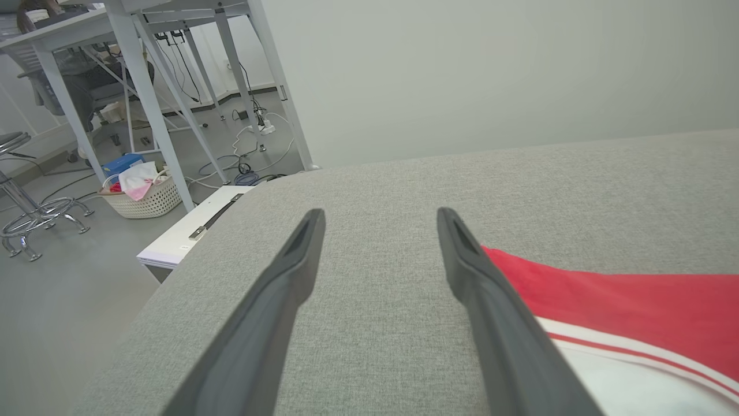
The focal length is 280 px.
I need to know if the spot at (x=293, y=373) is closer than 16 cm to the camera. No.
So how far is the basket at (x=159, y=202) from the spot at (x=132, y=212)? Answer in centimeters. 16 cm.
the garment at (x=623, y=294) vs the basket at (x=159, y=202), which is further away The basket.
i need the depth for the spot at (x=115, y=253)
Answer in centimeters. 110 cm.
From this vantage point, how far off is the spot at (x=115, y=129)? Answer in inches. 89 in.
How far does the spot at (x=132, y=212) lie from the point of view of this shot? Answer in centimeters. 122 cm.
